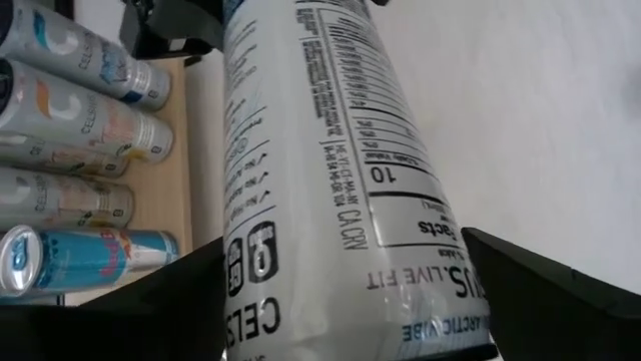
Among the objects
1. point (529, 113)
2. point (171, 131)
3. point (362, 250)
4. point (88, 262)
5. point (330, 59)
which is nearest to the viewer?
point (362, 250)

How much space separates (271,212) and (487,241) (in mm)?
63

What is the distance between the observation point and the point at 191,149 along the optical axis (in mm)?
427

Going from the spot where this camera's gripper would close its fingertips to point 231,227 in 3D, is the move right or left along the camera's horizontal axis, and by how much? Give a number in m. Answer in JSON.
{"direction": "left", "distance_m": 0.032}

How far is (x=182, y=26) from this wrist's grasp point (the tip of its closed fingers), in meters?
0.136

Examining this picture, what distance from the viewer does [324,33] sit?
0.094 metres

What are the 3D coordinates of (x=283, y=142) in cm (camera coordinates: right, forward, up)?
(-0.9, 7.8, 1.0)

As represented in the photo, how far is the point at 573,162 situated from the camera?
277mm

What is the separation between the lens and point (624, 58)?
274 millimetres

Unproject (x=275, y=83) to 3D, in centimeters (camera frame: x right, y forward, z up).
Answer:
(-1.3, 8.7, 2.7)

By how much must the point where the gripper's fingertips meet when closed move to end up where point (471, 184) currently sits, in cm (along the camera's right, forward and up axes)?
(12.9, 19.4, 1.9)

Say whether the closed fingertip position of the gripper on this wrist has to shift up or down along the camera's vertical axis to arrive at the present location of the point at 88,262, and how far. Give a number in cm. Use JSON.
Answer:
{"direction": "down", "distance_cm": 4.5}

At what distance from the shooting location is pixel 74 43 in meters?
0.291

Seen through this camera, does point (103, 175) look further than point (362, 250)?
Yes

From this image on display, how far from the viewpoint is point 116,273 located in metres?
0.288

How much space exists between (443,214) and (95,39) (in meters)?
0.371

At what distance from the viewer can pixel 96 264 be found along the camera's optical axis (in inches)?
10.59

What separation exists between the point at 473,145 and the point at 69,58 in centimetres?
38.1

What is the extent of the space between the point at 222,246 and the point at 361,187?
4.1cm

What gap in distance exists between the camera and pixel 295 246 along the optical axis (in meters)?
0.067

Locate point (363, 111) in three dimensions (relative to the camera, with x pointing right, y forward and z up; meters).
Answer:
(0.010, 0.082, 0.018)

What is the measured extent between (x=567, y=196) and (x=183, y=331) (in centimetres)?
31.8

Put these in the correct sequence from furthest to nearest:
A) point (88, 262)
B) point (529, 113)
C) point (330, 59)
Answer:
point (529, 113), point (88, 262), point (330, 59)

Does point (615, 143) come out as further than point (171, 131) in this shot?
No

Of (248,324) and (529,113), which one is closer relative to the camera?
(248,324)

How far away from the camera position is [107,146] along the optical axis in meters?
0.317

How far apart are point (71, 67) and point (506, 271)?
373 millimetres
